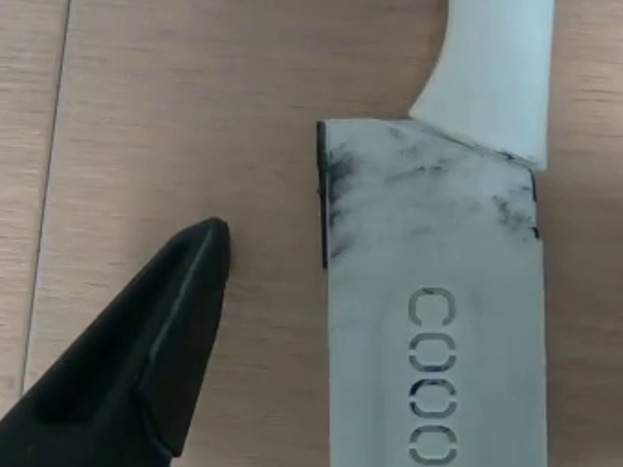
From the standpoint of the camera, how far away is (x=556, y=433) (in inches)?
4.70

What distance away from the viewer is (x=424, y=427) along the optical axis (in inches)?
4.41

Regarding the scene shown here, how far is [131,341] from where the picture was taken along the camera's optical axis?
3.79 inches

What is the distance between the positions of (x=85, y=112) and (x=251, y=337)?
0.066 meters

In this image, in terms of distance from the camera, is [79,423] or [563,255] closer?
[79,423]

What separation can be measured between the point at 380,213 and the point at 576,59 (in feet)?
0.205

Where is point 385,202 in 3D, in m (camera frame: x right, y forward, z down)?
(0.015, 0.119, -0.006)

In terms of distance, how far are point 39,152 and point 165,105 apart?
3.1cm

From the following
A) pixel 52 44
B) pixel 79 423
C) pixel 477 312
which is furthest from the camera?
pixel 52 44

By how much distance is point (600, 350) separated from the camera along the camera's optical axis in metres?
0.121

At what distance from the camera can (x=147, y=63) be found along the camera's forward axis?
0.496 ft

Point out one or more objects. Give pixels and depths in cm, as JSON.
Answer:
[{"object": "white handle", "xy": [497, 48], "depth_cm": 11.9}, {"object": "perforated blade", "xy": [429, 394], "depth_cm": 11.3}]

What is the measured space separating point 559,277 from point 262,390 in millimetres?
70

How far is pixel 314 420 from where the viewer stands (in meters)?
0.128

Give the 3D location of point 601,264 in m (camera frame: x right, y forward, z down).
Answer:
(0.064, 0.124, 0.007)

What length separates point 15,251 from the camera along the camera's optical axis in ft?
0.481

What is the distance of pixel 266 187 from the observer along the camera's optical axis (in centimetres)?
14.0

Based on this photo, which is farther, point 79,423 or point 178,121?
point 178,121
